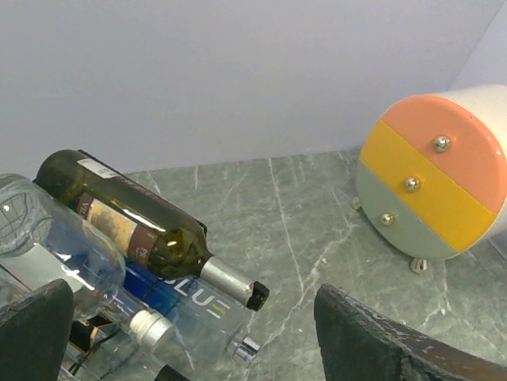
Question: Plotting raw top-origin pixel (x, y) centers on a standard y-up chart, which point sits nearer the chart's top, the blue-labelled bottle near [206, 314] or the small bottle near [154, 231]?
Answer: The blue-labelled bottle

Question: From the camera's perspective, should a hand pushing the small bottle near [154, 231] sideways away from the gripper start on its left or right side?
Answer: Right

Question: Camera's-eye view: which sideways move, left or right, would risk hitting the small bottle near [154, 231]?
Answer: Left

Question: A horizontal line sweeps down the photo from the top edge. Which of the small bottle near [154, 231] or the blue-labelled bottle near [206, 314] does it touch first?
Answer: The small bottle

